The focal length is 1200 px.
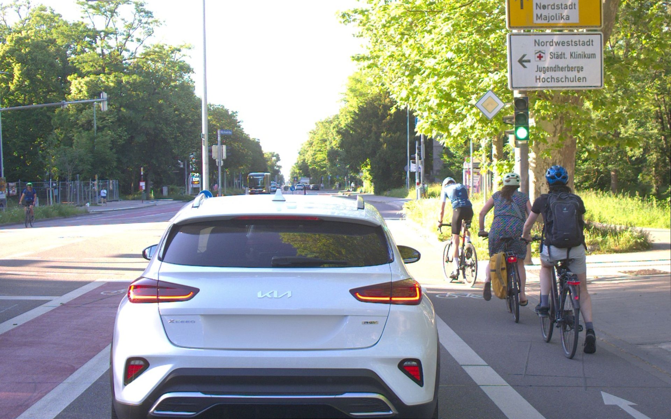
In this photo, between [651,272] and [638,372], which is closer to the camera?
[638,372]

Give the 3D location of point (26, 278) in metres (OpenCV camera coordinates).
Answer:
(-4.98, 1.19, 19.45)

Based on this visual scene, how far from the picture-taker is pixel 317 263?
6.15 meters

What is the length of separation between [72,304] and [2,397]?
266 inches

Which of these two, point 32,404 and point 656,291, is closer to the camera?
point 32,404

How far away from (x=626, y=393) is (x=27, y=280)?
12186 millimetres

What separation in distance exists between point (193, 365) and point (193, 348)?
93mm

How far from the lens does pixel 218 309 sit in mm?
6039

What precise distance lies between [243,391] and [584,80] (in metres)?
17.3

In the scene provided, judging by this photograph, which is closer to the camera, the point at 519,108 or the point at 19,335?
the point at 19,335

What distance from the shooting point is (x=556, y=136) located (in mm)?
25147

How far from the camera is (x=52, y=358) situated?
10.7 meters

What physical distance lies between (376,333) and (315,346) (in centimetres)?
32

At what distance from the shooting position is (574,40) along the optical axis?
22181 mm

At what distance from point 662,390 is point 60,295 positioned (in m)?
9.66

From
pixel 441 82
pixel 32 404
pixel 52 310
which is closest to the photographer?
pixel 32 404

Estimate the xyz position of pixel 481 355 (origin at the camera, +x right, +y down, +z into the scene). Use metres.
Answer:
(1.38, 1.39, 11.19)

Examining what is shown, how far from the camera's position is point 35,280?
1902 centimetres

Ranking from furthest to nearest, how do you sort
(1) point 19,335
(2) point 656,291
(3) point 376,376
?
(2) point 656,291 → (1) point 19,335 → (3) point 376,376

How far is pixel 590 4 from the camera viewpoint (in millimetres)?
22203

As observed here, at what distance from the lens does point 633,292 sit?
16.6m

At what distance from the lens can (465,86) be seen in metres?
23.3

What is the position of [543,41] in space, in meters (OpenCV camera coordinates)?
(3.88, -3.01, 22.09)
